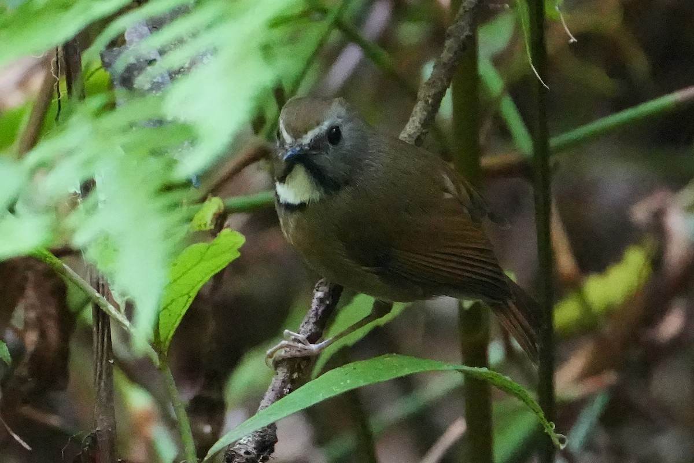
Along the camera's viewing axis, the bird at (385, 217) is 35 cm out.
